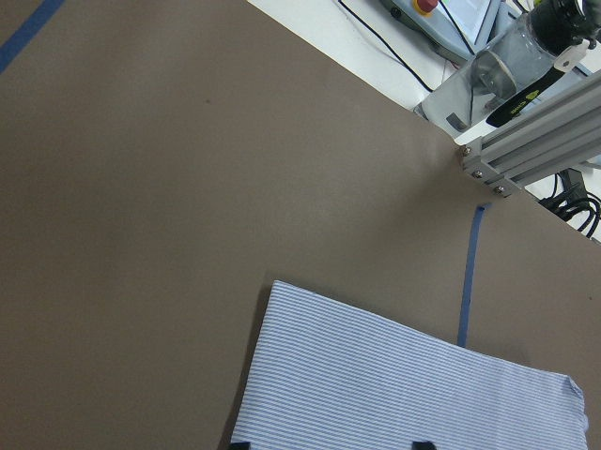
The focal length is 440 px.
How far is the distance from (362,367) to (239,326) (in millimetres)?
98

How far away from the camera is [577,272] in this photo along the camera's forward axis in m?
0.49

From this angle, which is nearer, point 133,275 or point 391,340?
point 133,275

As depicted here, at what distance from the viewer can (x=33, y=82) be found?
273 mm

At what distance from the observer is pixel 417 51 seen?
65.8cm

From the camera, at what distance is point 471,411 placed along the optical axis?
0.36 meters

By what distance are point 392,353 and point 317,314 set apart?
0.233 feet

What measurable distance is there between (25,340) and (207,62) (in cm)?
23.0

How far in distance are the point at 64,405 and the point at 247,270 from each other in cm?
13.1

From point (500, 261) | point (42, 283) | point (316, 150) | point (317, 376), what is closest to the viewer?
point (42, 283)

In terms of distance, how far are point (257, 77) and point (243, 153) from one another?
0.242ft

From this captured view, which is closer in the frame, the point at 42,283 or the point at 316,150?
the point at 42,283

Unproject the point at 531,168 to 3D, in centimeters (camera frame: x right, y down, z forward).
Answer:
(21.9, -5.6, 41.3)

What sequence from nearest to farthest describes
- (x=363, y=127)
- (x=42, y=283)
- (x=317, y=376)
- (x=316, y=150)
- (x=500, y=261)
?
1. (x=42, y=283)
2. (x=317, y=376)
3. (x=316, y=150)
4. (x=363, y=127)
5. (x=500, y=261)

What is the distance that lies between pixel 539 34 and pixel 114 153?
0.42 metres

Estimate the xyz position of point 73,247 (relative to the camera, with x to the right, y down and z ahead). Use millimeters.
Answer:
(-133, 11, 255)

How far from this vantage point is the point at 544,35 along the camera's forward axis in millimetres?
439

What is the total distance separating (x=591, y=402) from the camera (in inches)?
17.19

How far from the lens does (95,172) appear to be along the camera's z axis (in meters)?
0.27

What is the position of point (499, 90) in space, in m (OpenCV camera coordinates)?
(0.227, -0.157, 0.500)

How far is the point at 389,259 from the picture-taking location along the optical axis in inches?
14.43

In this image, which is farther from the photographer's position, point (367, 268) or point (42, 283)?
point (367, 268)

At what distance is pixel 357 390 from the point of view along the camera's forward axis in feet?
1.02
